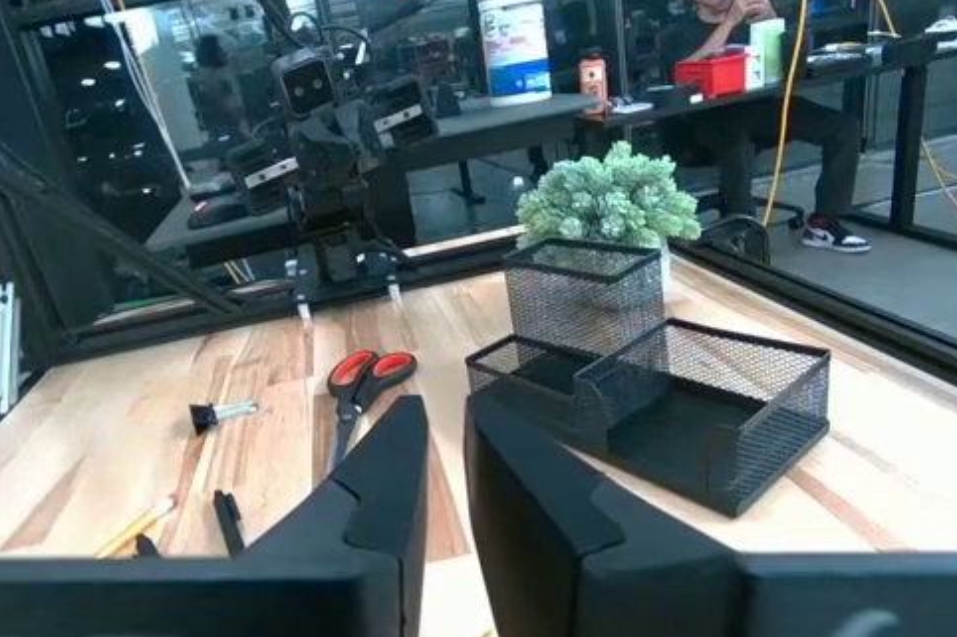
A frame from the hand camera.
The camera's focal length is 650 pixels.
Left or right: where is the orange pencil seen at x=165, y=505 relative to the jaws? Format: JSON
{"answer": "left"}
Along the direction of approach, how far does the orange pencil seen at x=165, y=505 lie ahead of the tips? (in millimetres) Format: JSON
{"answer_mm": 262}
